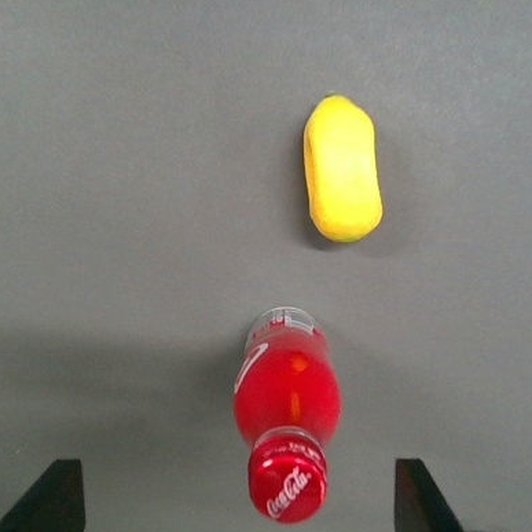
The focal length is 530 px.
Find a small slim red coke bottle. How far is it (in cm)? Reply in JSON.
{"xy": [285, 382], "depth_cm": 24.3}
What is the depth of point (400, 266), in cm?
35.9
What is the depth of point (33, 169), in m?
0.347
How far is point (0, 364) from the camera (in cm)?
36.8
